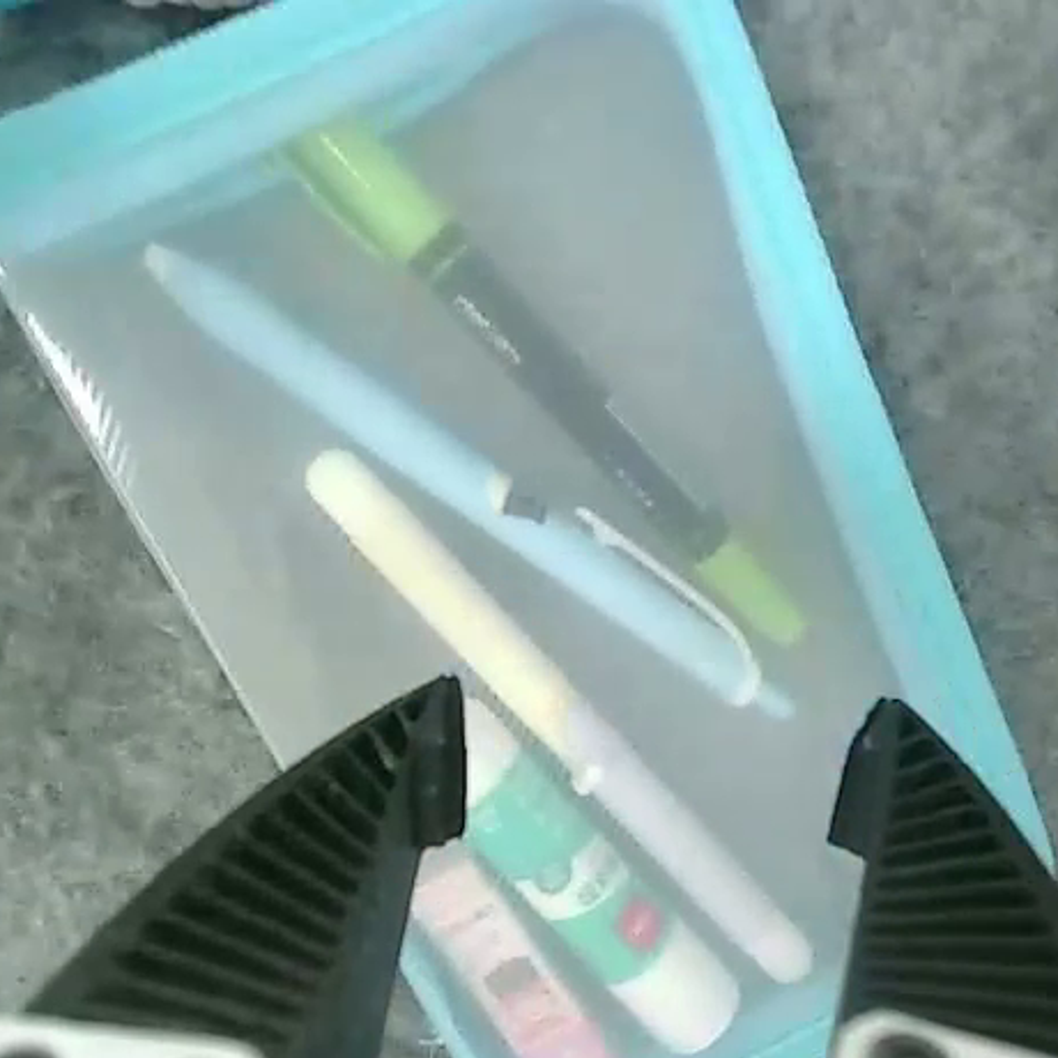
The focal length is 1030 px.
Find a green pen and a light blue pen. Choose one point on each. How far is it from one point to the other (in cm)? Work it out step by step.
Green pen: at (350, 171), depth ≈ 18.4 cm
Light blue pen: at (585, 553), depth ≈ 20.0 cm
Difference across the image ≈ 8.0 cm
Depth difference = 20.0 - 18.4 = 1.6 cm
Total distance = √(difference across the image² + depth difference²) = √(8.0² + 1.6²) = 8.2 cm
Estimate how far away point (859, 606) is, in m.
0.207
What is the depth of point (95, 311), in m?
0.184
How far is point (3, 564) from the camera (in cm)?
19.0
